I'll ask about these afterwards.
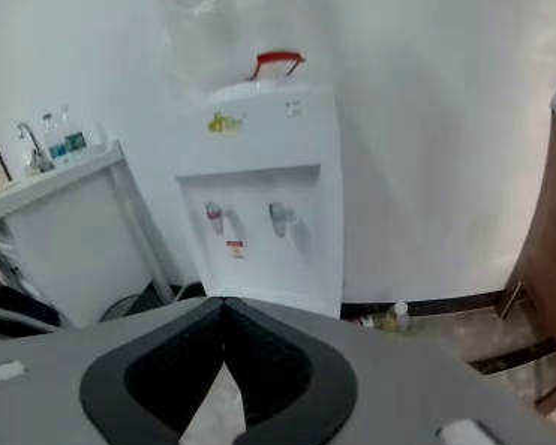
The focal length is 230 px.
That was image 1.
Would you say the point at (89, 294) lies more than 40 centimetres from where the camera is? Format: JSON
{"result": true}
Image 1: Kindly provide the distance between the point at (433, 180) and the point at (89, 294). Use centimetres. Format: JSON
{"result_cm": 108.5}
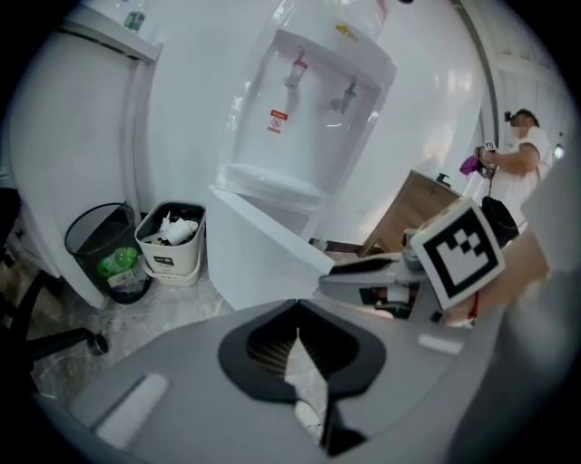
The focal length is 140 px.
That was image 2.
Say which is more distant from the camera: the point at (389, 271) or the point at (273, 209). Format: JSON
{"result": "point at (273, 209)"}
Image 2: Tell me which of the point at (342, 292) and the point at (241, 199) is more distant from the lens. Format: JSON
{"result": "point at (241, 199)"}
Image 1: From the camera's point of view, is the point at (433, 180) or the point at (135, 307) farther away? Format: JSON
{"result": "point at (135, 307)"}
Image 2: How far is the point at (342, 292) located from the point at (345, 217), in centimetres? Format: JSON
{"result_cm": 70.9}
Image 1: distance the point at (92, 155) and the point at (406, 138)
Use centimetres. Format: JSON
{"result_cm": 92.2}
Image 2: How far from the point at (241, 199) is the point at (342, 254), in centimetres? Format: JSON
{"result_cm": 88.8}
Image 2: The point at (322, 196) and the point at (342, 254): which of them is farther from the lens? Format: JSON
{"result": "point at (342, 254)"}
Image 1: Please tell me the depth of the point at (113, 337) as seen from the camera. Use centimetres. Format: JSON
{"result_cm": 6.1}
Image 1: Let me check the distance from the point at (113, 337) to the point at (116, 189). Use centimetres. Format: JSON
{"result_cm": 83.8}
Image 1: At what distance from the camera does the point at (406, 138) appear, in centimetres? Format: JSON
{"result_cm": 51.1}
